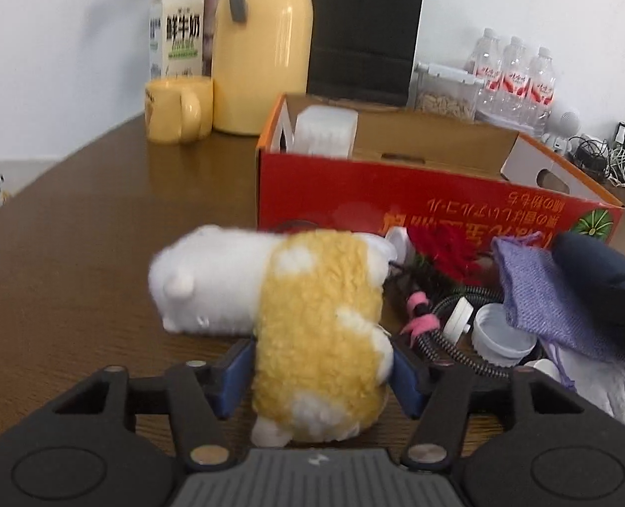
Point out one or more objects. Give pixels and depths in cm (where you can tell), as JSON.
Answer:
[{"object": "coiled cable", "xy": [452, 351]}, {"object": "red cardboard box", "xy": [422, 197], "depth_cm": 24.5}]

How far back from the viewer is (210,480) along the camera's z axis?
52mm

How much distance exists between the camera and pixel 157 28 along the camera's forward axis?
468 mm

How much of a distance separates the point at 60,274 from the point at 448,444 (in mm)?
257

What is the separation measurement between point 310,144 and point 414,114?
0.754ft

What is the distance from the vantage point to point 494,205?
0.814 feet

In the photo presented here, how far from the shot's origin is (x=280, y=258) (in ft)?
0.510

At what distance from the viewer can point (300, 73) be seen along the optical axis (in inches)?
18.61

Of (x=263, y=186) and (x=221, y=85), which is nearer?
(x=263, y=186)

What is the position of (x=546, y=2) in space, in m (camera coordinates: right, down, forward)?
(0.475, -0.515, 0.514)

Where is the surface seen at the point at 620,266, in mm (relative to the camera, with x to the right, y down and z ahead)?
(188, 8, 169)

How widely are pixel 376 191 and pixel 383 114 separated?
0.756ft

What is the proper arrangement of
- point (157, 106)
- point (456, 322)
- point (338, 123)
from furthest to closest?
point (157, 106)
point (338, 123)
point (456, 322)

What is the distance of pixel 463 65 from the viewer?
62.4 centimetres

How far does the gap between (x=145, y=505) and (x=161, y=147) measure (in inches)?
17.91

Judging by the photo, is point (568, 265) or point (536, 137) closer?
point (568, 265)

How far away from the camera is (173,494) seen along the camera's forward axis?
0.158 ft

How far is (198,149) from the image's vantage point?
1.404 ft
